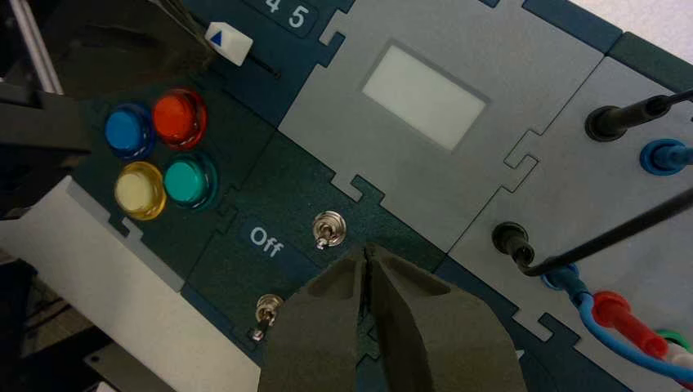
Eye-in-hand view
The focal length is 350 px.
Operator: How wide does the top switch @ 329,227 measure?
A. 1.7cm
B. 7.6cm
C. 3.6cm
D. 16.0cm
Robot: A.
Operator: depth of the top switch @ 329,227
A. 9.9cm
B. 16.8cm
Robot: B.
